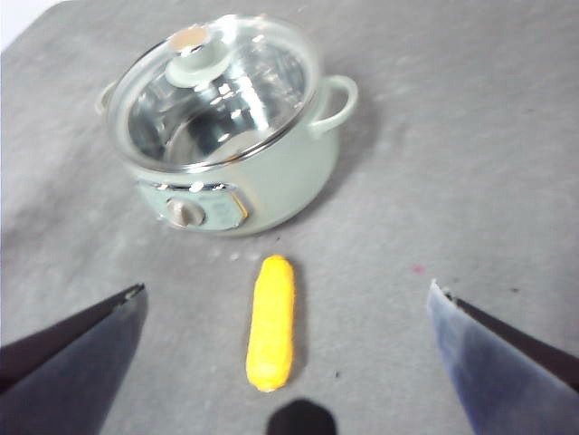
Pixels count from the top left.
distance, fingertips to the lid:
44.8 cm
the yellow corn L/R of the fingertips:
left
TCP approach offset of the yellow corn:
18.0 cm
